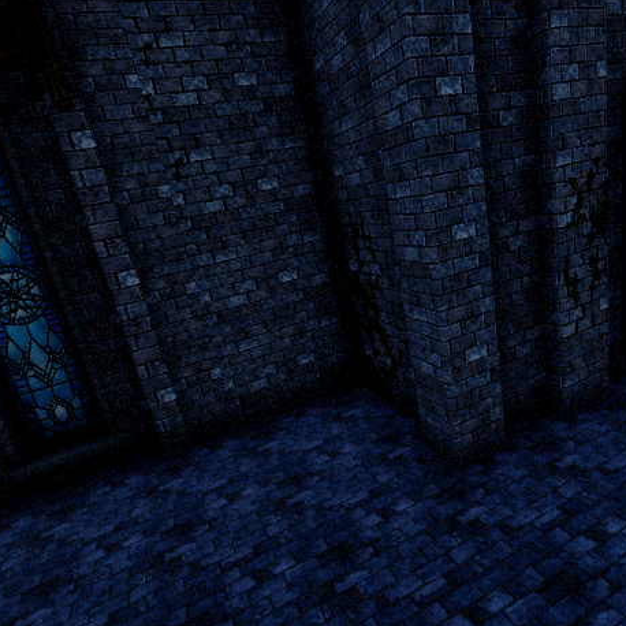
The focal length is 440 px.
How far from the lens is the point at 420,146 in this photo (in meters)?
4.48

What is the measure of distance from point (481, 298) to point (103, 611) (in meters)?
5.27

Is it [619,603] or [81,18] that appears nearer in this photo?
[619,603]

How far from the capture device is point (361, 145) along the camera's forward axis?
6.11 meters

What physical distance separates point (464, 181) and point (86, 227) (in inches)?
209

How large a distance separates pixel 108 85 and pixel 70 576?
6.25m

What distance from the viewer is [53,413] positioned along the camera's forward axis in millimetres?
7111

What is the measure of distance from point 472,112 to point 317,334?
454 cm

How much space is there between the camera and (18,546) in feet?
19.2

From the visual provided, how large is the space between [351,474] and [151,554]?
101 inches

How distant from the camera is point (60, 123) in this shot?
6094 mm

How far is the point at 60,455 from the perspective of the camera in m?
6.88

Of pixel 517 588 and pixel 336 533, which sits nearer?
pixel 517 588

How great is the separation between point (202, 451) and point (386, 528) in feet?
11.7

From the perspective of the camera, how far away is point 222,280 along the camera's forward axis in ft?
23.8

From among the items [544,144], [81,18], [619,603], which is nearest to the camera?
[619,603]

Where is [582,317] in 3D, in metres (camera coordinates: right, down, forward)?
(3.72, 0.07, 5.81)

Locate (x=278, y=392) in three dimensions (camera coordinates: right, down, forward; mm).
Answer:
(-611, 1459, 7952)

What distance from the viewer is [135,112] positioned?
6.44 meters

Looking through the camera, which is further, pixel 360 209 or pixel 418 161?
pixel 360 209

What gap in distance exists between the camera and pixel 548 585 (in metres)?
3.68

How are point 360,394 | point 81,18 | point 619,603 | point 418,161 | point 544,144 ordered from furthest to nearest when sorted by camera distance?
1. point 360,394
2. point 81,18
3. point 544,144
4. point 418,161
5. point 619,603

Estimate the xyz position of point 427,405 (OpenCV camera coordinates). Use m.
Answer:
(1.54, 1.24, 5.76)
